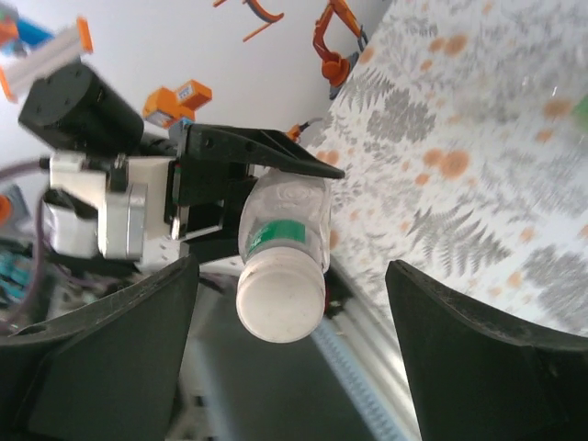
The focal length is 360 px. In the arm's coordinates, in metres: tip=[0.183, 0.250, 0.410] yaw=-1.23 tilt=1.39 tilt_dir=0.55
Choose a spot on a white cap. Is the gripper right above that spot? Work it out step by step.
White cap: at (280, 301)
Spot straight below the gripper: (300, 267)
Gap right in the image ≈ -0.014 m
Gap up in the image ≈ -0.012 m
Image right, in the arm's axes = (cos(yaw), sin(yaw)) = (cos(-1.23), sin(-1.23)) = (0.334, -0.942)
Image up, in the arm's axes = (-sin(yaw), cos(yaw)) = (0.942, 0.334)
Move = gap right × image right + gap up × image up = -0.014 × (0.334, -0.942) + (-0.012) × (0.942, 0.334) = (-0.016, 0.009) m
Target = tip + move = (0.183, 0.250) + (-0.016, 0.009) = (0.167, 0.259) m
Distance to move = √((-0.016)² + 0.009²) = 0.018 m
Lined up (within 0.02 m)? 0.018 < 0.02, so yes
